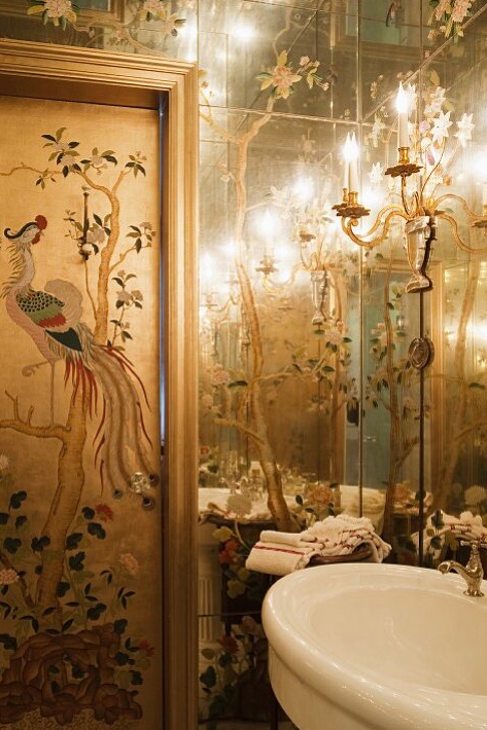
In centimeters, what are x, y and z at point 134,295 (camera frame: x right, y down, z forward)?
(-36, -22, 200)

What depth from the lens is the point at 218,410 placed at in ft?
6.36

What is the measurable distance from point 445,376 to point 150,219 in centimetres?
104

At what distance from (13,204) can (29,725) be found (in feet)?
5.43

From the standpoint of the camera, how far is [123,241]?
6.59ft

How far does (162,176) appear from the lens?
2.06 metres

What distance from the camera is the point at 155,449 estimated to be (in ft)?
6.53

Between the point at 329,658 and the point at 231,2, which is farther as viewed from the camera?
the point at 231,2

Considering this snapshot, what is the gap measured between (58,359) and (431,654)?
52.6 inches

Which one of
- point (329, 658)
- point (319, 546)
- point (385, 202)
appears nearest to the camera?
point (329, 658)

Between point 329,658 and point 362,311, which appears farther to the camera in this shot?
point 362,311

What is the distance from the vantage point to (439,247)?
69.3 inches

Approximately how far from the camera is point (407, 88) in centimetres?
189

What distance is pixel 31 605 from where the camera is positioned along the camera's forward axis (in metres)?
1.85

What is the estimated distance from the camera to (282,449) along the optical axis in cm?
198

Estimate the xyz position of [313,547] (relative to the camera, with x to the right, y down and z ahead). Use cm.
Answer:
(19, 50, 166)

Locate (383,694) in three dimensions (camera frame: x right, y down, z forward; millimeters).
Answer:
(189, 447, 811)

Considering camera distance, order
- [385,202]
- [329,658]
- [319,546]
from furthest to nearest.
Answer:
[385,202], [319,546], [329,658]

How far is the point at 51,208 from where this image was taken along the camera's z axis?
195 cm

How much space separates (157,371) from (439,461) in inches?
35.6

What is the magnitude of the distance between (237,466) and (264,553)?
0.35 m

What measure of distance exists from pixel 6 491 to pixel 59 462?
19 centimetres

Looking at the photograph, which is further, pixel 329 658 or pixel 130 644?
pixel 130 644
